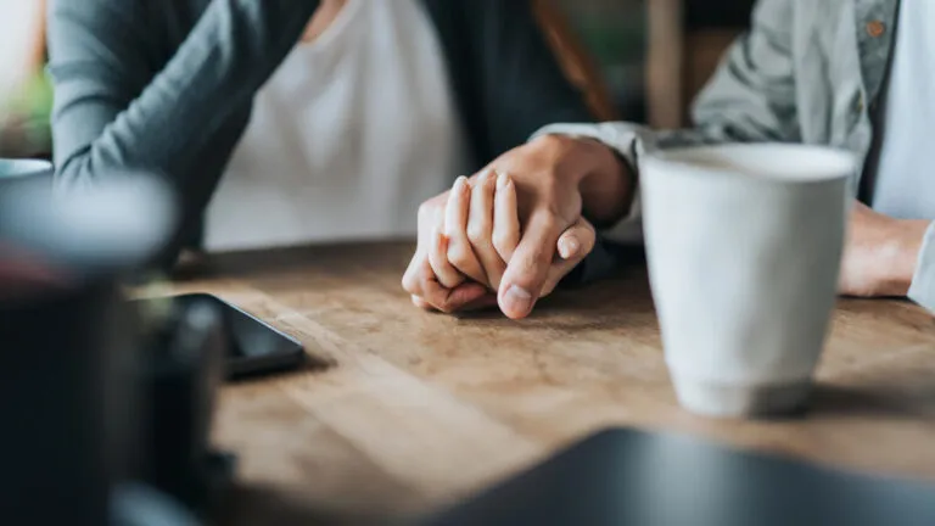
Can you estimate how wide the white ceramic mug seen at [745, 268] actually is?
My estimate is 7.8cm.

What would the white ceramic mug seen at [745, 268] measure tip to tip?
My estimate is 11.2cm.

Distance from the white ceramic mug seen at [745, 268] to the mug rim seen at [762, 174]?
That's roughly 8.5cm.

Length of the mug rim seen at [762, 174] (longest side)?
Best guess, 9.3cm.

Which is farther away in this picture, the black smartphone seen at [248, 340] or the white ceramic mug seen at [745, 268]?
It would be the black smartphone.

